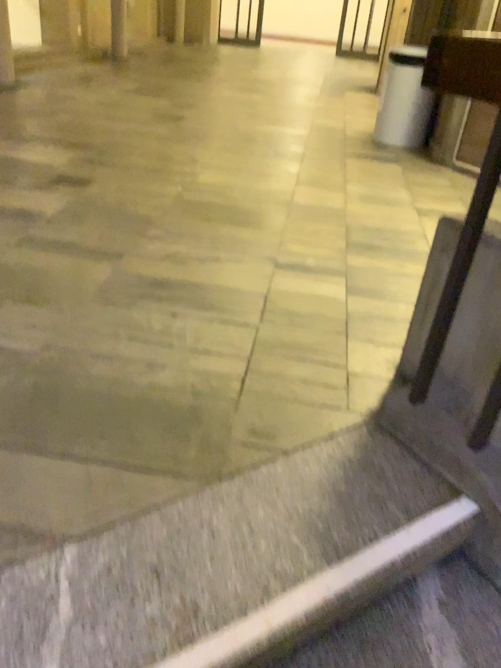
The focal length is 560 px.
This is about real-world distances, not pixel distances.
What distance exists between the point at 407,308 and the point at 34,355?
1.36 m

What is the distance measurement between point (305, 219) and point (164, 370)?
1569 mm

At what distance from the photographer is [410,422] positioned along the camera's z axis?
1448mm

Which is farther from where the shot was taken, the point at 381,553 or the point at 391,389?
the point at 391,389

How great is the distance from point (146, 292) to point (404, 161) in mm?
3020

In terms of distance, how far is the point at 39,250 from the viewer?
226 cm

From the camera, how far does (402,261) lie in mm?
2553

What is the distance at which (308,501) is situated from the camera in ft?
4.13

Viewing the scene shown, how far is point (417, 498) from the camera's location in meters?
1.29

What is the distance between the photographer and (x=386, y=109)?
4.75 m

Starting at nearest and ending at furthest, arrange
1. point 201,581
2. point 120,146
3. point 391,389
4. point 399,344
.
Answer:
point 201,581 < point 391,389 < point 399,344 < point 120,146

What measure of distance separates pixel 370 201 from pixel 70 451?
2539 mm

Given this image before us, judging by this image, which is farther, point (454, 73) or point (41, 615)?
point (454, 73)

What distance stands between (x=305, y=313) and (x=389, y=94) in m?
3.47

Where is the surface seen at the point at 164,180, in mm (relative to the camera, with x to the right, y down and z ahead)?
(-498, -859, 3273)

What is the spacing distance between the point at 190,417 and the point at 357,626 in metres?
0.62

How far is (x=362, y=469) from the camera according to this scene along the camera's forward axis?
53.5 inches

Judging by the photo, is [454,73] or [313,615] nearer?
[313,615]

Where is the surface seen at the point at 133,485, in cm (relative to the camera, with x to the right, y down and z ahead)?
(-26, 35, 125)

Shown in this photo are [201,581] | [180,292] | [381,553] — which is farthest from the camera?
[180,292]

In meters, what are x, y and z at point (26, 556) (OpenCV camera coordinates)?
(-0.43, 0.44, 1.08)

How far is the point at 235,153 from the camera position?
13.1 feet

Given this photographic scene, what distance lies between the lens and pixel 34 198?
2799 mm
